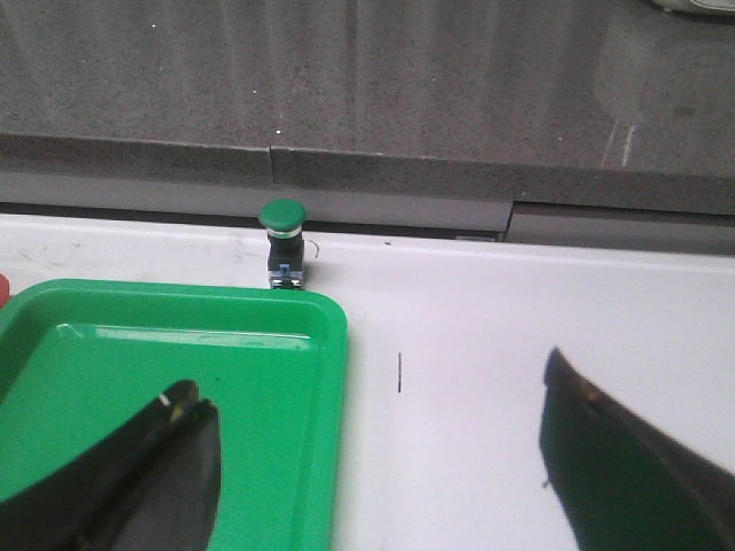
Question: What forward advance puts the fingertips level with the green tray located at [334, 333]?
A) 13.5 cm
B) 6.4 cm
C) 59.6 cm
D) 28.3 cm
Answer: D)

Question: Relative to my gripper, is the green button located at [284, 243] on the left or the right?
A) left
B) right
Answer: A)

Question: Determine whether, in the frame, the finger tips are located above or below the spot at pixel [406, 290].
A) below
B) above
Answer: A)

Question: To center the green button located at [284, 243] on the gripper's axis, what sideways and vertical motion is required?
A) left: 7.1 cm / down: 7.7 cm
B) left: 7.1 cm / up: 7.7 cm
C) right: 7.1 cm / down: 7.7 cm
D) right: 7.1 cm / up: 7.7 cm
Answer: A)

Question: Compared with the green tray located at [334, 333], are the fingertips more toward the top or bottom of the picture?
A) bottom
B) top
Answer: A)

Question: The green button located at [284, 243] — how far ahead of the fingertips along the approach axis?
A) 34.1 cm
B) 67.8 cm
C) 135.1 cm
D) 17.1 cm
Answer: A)

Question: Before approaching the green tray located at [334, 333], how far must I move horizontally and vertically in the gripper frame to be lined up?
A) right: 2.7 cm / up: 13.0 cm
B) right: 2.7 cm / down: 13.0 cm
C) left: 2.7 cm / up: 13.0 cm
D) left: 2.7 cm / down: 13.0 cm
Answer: D)

